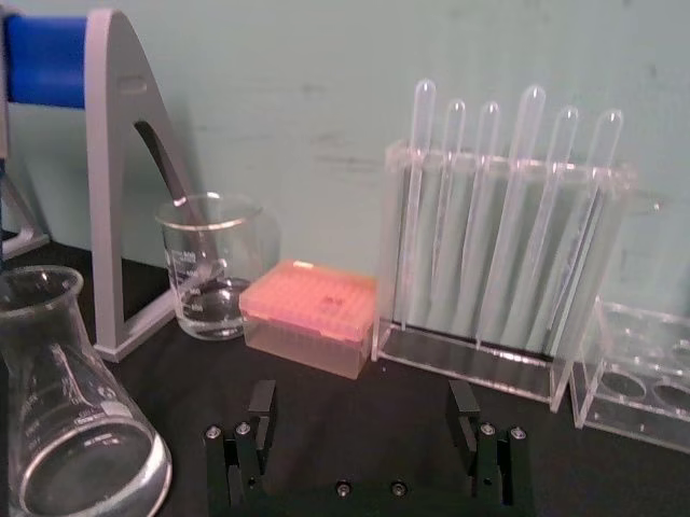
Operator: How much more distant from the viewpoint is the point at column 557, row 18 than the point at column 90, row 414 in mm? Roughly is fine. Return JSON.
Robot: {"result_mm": 64}
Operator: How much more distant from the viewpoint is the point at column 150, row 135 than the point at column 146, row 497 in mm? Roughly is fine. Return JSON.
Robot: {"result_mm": 125}
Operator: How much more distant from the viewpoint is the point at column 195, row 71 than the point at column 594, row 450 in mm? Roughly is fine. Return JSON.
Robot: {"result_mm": 106}
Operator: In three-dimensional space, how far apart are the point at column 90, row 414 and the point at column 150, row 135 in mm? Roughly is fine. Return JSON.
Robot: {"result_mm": 245}
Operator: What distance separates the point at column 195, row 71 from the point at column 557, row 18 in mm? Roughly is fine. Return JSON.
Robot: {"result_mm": 309}
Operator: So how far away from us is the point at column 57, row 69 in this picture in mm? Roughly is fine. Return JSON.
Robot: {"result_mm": 333}
